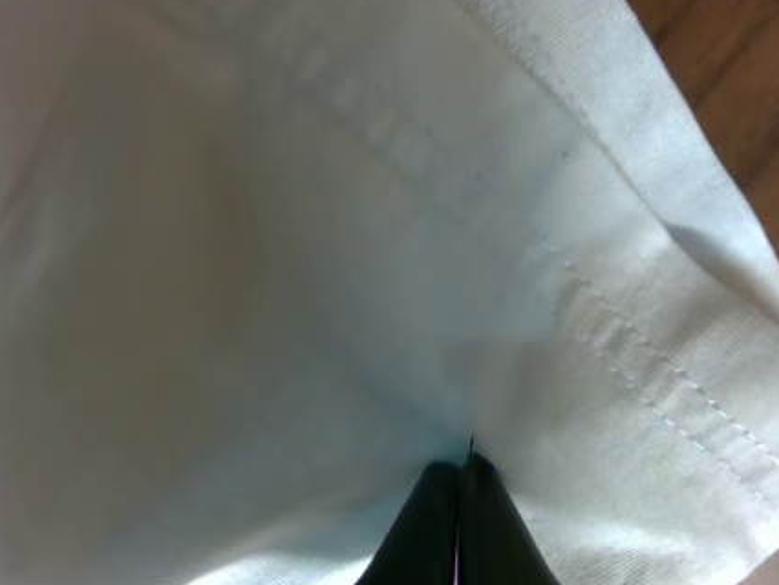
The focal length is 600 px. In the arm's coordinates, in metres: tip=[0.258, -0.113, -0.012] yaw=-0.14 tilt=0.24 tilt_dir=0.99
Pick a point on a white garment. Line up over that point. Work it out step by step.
White garment: at (306, 236)
Spot straight below the gripper: (452, 485)
Offset right in the picture ≈ -0.022 m
Offset up in the picture ≈ 0.043 m
Picture right, in the arm's axes = (cos(yaw), sin(yaw)) = (cos(-0.14), sin(-0.14)) = (0.990, -0.140)
Picture up, in the arm's axes = (-sin(yaw), cos(yaw)) = (0.140, 0.990)
Move = offset right * picture right + offset up * picture up = -0.022 * (0.990, -0.140) + 0.043 * (0.140, 0.990) = (-0.016, 0.046) m
Goal = tip + move = (0.258, -0.113) + (-0.016, 0.046) = (0.242, -0.067) m
Distance to move = sqrt((-0.016)^2 + 0.046^2) = 0.049 m
Lined up to begin with (within 0.02 m)? 0.049 >= 0.02, so no
